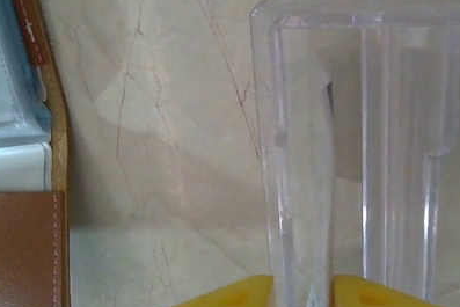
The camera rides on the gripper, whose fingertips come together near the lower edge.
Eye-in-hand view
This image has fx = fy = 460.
(1) from the fingertips, is the brown leather cover at (1, 243) under 20cm away
Answer yes or no.
Solution: yes
